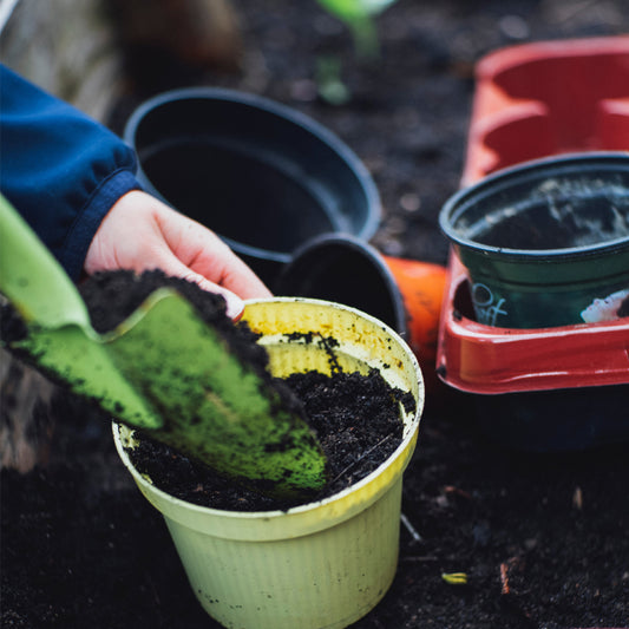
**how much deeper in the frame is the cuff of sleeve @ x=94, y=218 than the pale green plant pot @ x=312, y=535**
0.062 m

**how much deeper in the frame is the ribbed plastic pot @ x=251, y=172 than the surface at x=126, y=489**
0.142 m

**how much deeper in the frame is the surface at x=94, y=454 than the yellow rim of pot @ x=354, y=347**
0.082 m

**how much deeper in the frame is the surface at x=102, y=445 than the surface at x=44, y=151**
0.086 m

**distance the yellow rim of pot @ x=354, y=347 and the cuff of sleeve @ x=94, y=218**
0.126 m

